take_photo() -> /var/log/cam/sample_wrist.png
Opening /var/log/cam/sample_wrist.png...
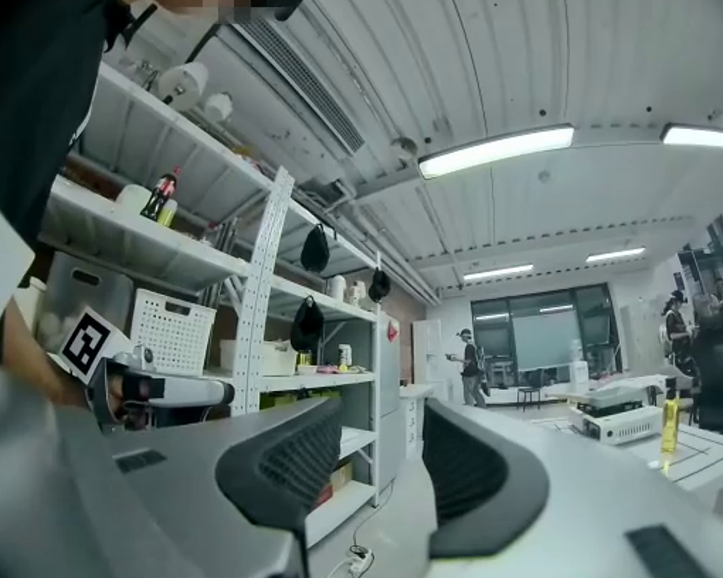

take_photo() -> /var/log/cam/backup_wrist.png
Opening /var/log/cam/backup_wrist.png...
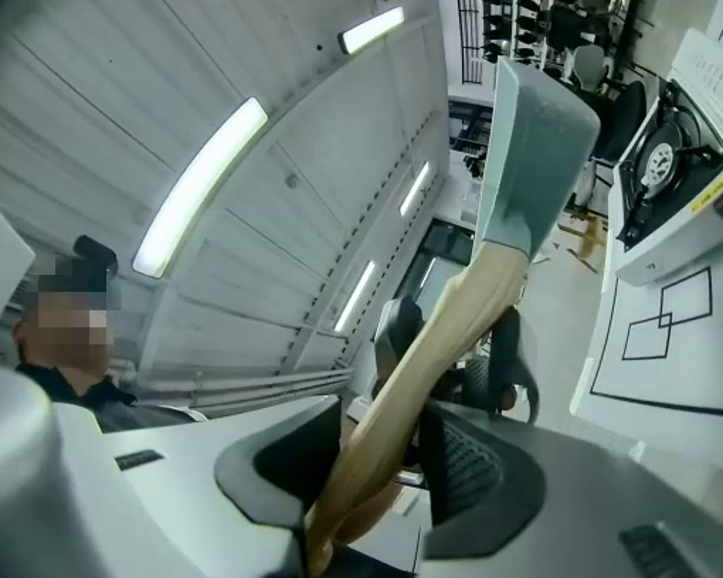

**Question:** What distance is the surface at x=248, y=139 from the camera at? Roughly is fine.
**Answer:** 1.2 m

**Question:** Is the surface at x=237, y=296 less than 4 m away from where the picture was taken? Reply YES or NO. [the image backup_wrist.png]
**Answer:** YES

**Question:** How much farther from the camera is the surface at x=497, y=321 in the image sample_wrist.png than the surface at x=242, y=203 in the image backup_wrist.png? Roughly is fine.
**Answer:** 2.9 m

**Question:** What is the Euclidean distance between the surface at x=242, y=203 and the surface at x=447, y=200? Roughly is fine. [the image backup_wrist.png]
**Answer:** 4.4 m

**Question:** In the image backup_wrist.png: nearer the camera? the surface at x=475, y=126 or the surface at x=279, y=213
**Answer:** the surface at x=279, y=213

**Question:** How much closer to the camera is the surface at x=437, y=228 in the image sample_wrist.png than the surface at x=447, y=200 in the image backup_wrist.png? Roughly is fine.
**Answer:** 1.6 m

